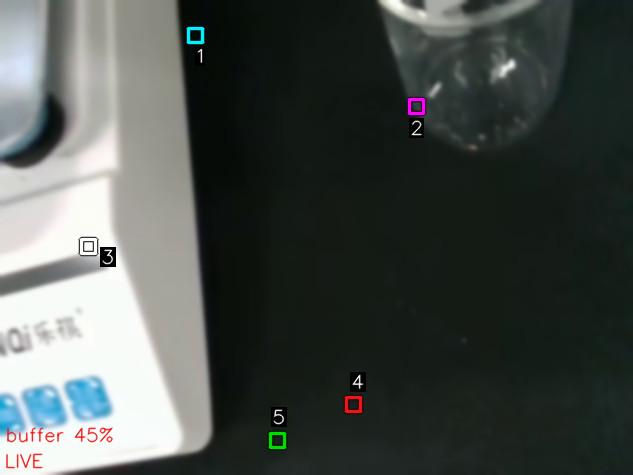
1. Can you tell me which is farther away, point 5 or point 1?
point 1
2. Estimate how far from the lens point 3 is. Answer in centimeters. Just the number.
17.9
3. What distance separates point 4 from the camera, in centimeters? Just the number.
20.0
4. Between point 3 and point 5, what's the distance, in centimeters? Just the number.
8.9
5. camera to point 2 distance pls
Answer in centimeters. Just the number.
21.1
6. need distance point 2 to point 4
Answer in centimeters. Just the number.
10.4
